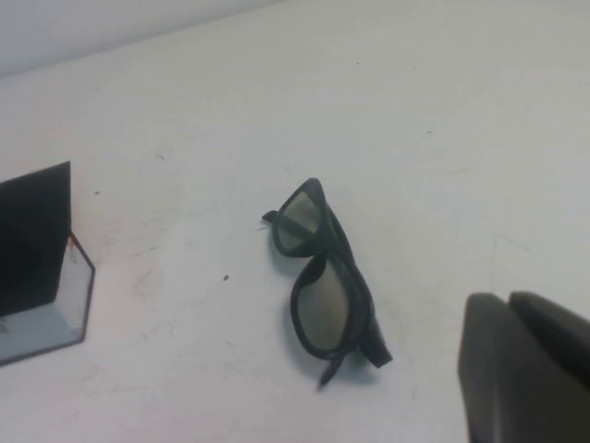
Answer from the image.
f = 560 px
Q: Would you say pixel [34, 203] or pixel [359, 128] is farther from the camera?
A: Pixel [359, 128].
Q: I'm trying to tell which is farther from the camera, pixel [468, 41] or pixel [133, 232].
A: Pixel [468, 41].
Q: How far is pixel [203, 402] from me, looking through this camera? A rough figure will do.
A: 277 mm.
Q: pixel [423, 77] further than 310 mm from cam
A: Yes.
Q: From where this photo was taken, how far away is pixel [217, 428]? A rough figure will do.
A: 264 mm.
